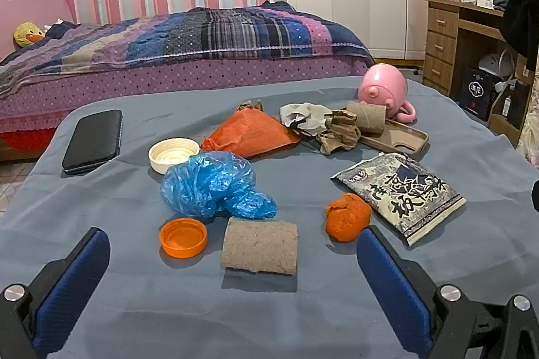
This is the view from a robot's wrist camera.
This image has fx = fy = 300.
Input: Sorting objects by depth in ascending order, with depth measured from the camera, which comes last, the black phone @ (93,141) or the cardboard tube @ (259,247)?
Output: the black phone
Input: Would pushing the orange cap @ (183,237) toward the black phone @ (93,141) send it rightward in this image?
Output: no
Input: If the white lid @ (173,154) were pushed sideways until it fit snugly against the printed snack packet @ (399,195), which way would it travel in the photo, left or right?
Output: right
Input: If a strip of tape covers one side edge of the picture far enough to hide the cardboard tube @ (259,247) but not the black phone @ (93,141), which edge is it on: left or right?
Output: right
Input: Seen from the camera, in which direction would pushing the printed snack packet @ (399,195) sideways never bring it nearer to the orange cap @ (183,237): right or left?
Output: right
